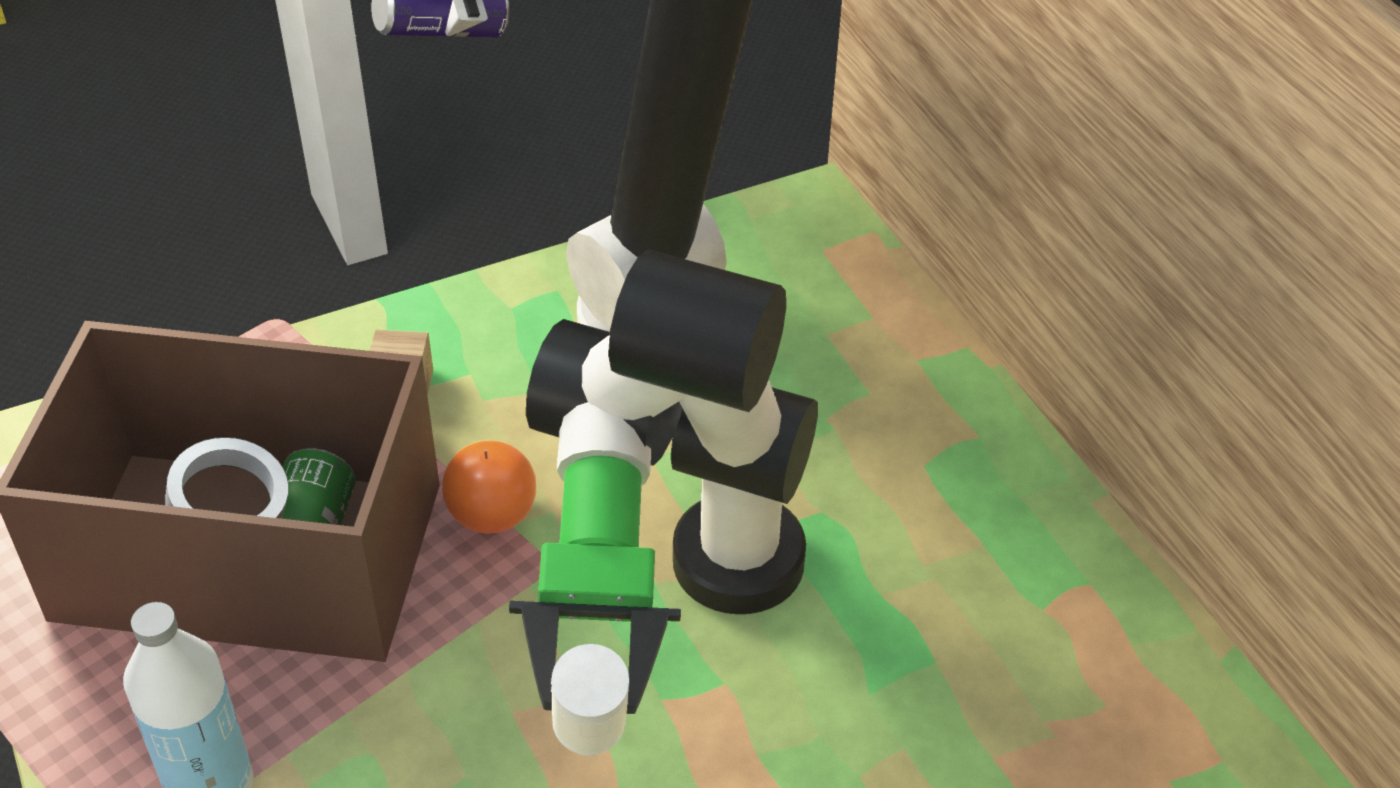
how far away is the bottle near x=589, y=699 from the camera in this shot
A rough figure will do. Write numbers in words.
One hundred sixteen centimetres
How far does pixel x=1107, y=213 sit from the bottle near x=589, y=699? A rough figure will do. Write numbers in words.
Sixty-five centimetres
Is pixel x=144, y=340 or is pixel x=1267, y=35 the farther one from the camera?
Pixel x=144, y=340
